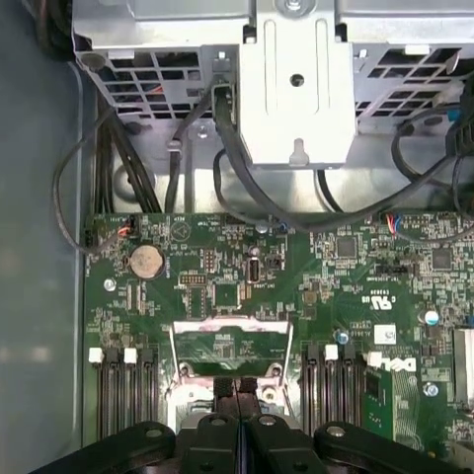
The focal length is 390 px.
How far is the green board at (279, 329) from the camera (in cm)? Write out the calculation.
Physical size ≈ 22.5 cm
Endpoints: (85, 315), (453, 343)
Size in pixels = √((453 − 85)² + (343 − 315)²) = 369 px
Depth = focal length × physical size ÷ size in pixels = 390 × 22.5 ÷ 369 = 23.8 cm
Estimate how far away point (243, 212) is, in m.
0.245
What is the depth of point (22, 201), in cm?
17.3
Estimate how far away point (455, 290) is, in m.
0.237
